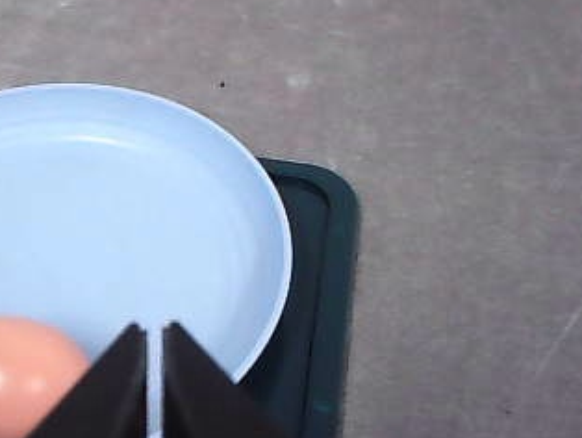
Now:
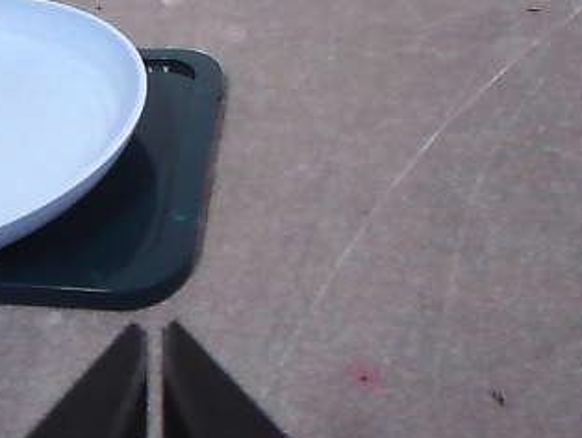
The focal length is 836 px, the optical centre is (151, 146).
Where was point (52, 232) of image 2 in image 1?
hidden
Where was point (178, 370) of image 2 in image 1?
on the gripper
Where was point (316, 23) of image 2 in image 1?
[451, 133]
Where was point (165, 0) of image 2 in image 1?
[291, 81]
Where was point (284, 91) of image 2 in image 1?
[420, 229]
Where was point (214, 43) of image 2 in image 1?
[344, 150]
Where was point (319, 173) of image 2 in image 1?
[459, 350]
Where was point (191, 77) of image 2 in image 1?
[325, 206]
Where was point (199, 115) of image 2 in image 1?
[335, 261]
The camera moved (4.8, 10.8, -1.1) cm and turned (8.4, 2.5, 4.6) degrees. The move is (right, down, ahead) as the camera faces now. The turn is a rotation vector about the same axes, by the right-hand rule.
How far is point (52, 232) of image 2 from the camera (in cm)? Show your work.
In image 1: hidden, so can't triangulate
Depth by eye ~ 30.8 cm
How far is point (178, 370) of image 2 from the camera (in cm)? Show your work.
In image 1: it moves with the camera, so can't triangulate
Depth by eye ~ 10.5 cm
